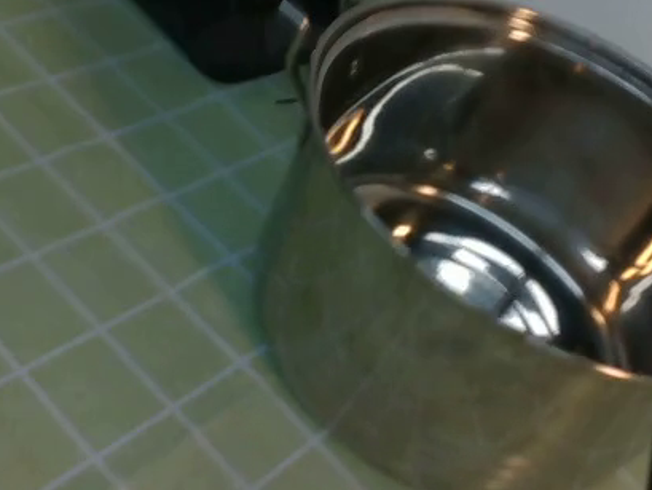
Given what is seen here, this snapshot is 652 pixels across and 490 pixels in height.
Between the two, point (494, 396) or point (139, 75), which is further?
point (139, 75)

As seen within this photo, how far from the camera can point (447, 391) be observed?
0.370 m

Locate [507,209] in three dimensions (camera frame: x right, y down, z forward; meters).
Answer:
(0.101, -0.019, 0.533)

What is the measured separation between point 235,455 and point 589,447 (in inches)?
5.75

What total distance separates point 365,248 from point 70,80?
0.788 feet

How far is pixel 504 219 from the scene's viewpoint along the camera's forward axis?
535mm

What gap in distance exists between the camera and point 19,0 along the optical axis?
544 millimetres

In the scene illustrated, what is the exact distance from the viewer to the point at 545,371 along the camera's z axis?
343 mm

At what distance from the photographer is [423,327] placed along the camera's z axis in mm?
353

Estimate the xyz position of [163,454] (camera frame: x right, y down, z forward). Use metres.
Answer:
(-0.066, 0.085, 0.400)

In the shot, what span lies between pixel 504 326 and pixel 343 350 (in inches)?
3.22

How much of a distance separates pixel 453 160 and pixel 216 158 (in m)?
0.128

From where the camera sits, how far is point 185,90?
54.4cm

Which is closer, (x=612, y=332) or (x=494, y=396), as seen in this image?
(x=494, y=396)

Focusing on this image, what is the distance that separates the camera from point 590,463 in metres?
0.411

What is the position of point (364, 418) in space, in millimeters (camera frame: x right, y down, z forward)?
(16, 73, 407)

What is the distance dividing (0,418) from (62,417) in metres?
0.024

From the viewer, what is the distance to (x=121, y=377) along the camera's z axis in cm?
41.6

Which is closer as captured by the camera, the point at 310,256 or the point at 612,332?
the point at 310,256

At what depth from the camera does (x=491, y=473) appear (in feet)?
1.337

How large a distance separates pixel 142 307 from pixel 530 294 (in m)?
0.211
